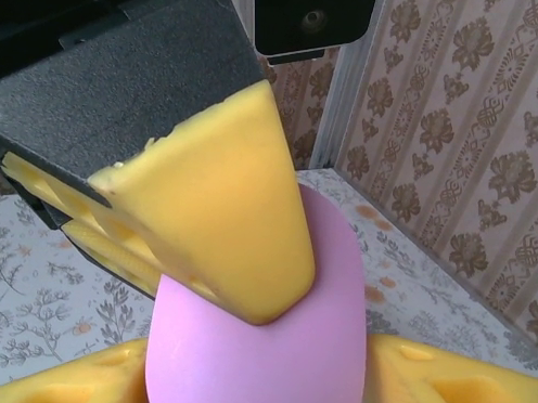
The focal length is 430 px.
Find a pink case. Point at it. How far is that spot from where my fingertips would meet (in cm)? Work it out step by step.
Where the fingertips would meet: at (264, 355), depth: about 9.3 cm
Pink case: at (238, 387), depth: about 7.0 cm
Ahead = object depth - fingertip depth = 7.0 - 9.3 = -2.3 cm
Right of the fingertips: about -0.5 cm
Down from the fingertips: about -0.3 cm
Straight-line distance = sqrt(ahead^2 + right^2 + down^2) = sqrt((-2.3)^2 + (-0.5)^2 + (-0.3)^2) = 2.4 cm
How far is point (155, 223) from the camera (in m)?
0.066
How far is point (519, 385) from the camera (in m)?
0.067
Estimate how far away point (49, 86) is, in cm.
7.5
